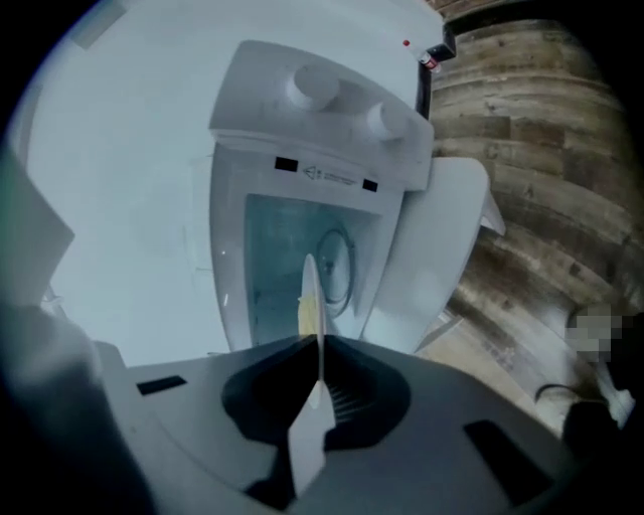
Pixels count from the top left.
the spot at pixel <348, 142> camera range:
12.3 cm
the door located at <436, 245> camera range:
16.5 cm
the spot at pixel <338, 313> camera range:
31.2 cm
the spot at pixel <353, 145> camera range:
12.6 cm
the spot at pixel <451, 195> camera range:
14.4 cm
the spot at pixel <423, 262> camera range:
18.2 cm
